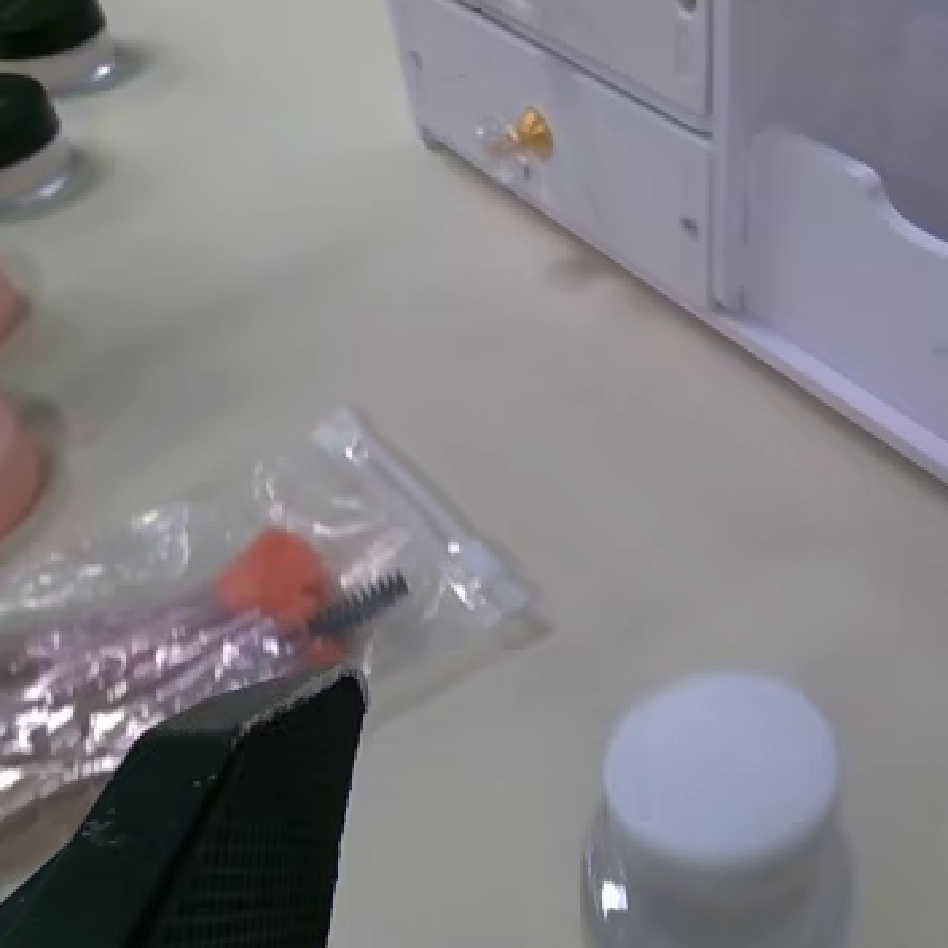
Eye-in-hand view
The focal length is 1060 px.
- Can you tell me if the bottle is right or left of the gold knob in this shot?
A: right
B: left
- A
- Relative to the photo, should the gold knob be pushed down or up so it arrives at the white cap at (723, 761)?
A: down
B: up
- A
- Relative to the gold knob, is the bottle farther from or closer to the camera?
A: farther
B: closer
- B
- Measured against the white cap at (723, 761), does the gold knob sit left or right in the frame?
A: right
B: left
- B
- Does the white cap at (723, 761) measure under 5 centimetres across?
A: Yes
B: No
- A
- With respect to the gold knob, where is the white cap at (723, 761) in depth from the camera: farther or closer?
A: farther
B: closer
- B
- Given the bottle, is the gold knob down or up from it in the picture?
A: down
B: up
- B
